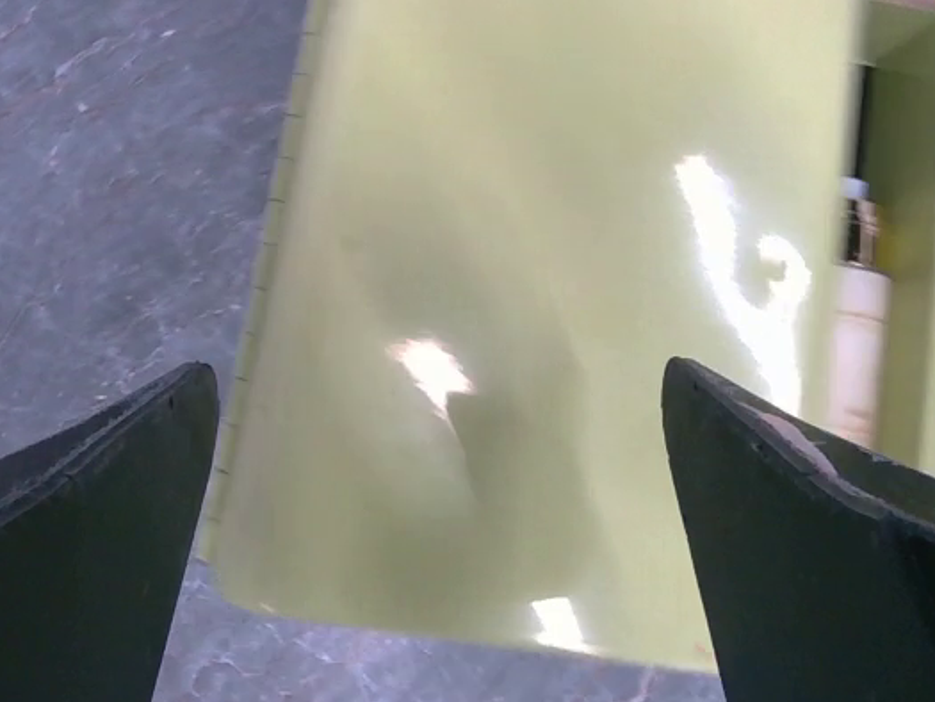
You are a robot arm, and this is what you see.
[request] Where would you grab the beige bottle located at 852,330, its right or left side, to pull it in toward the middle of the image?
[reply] left
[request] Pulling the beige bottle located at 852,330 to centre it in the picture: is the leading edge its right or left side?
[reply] left
